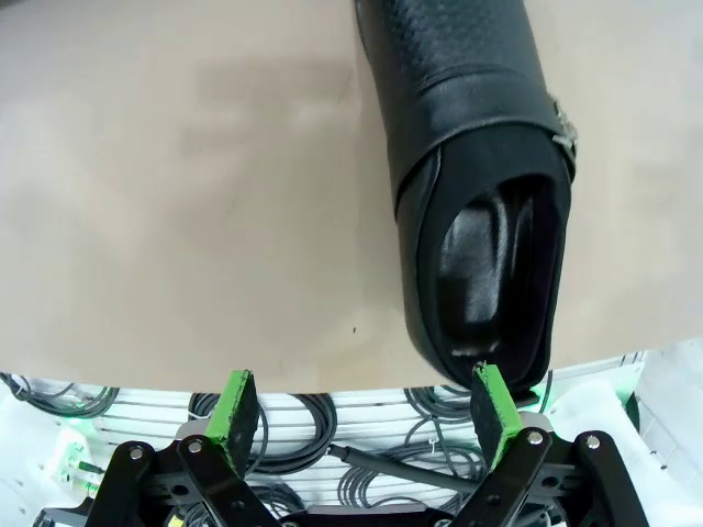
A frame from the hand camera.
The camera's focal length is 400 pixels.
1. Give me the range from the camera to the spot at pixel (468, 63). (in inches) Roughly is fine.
5 in
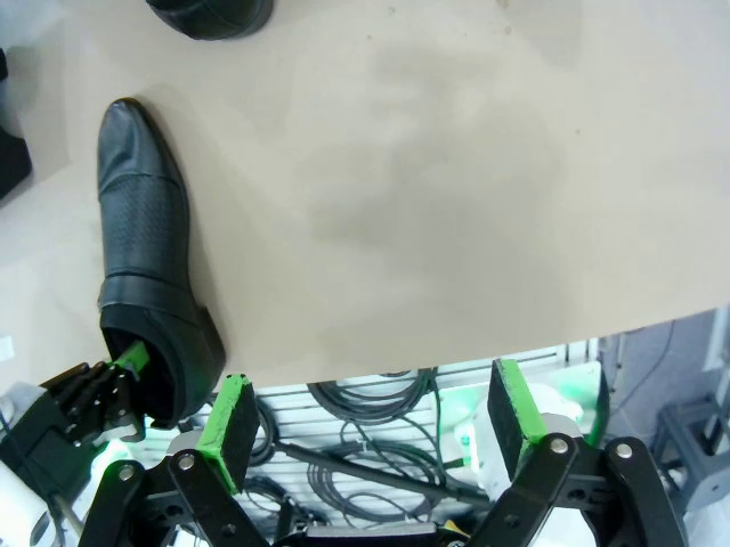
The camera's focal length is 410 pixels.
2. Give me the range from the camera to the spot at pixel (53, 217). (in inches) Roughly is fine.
13 in
